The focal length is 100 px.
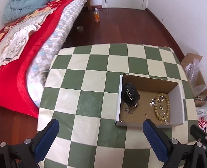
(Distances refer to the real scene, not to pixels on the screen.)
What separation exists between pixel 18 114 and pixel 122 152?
1.00 metres

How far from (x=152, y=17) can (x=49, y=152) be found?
2.18 m

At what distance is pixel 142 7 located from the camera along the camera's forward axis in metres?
1.59

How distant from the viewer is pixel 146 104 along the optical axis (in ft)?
0.91

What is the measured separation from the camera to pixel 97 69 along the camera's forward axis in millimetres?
347

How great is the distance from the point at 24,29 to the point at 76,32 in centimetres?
79.7

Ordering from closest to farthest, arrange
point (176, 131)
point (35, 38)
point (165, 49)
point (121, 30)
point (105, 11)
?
point (176, 131) < point (165, 49) < point (35, 38) < point (121, 30) < point (105, 11)

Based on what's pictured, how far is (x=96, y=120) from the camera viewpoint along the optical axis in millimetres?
264

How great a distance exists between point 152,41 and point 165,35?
0.36 metres

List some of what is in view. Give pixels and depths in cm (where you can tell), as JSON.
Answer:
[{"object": "open cardboard box", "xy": [149, 79], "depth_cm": 24.6}, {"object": "orange bottle", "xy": [97, 15], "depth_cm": 125.5}, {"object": "black watch", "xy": [130, 93], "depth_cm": 23.0}, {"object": "wooden bead bracelet", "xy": [167, 105]}, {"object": "green-and-cream checkered table", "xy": [86, 93], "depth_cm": 30.5}, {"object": "red cover", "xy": [8, 70]}]

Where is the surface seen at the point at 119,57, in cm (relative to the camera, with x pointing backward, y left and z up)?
(-37.1, -6.0, 10.1)

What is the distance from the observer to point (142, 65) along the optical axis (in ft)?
1.14

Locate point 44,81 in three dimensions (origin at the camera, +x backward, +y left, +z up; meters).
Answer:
(-0.353, 0.234, 0.014)

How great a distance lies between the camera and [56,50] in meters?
0.46

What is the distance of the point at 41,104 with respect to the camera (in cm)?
29.2

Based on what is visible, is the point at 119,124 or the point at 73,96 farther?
the point at 73,96

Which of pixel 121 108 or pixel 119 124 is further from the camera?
pixel 121 108

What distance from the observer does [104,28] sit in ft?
4.00
